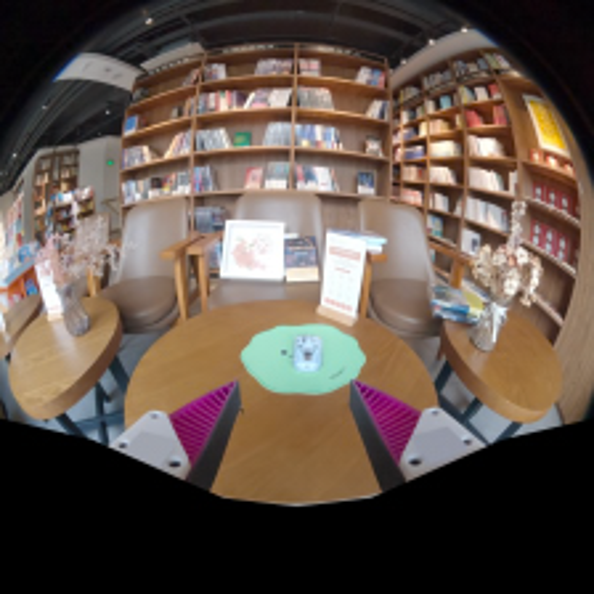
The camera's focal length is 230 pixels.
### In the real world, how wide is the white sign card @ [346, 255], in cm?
9.5

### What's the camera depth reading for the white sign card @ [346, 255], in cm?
53.8

